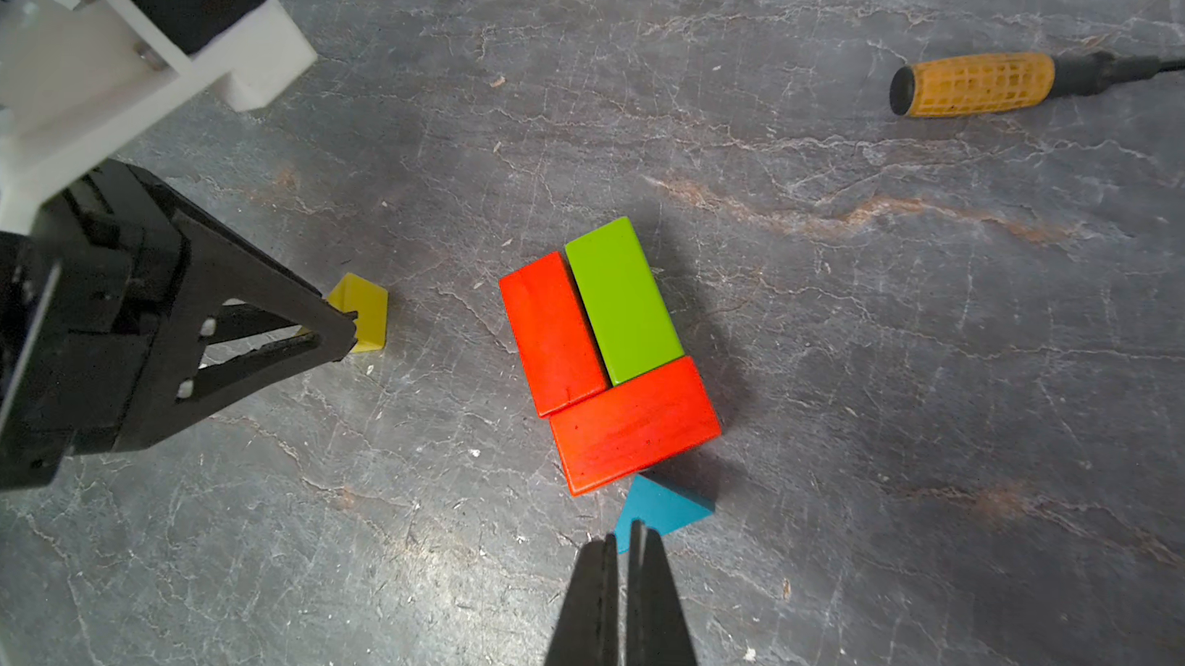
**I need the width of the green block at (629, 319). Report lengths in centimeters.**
3.0 centimetres

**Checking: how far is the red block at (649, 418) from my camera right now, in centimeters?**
18.1 centimetres

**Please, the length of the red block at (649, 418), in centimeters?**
5.9 centimetres

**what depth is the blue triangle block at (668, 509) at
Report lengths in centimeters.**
17.2 centimetres

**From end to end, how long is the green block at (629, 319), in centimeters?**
6.0 centimetres

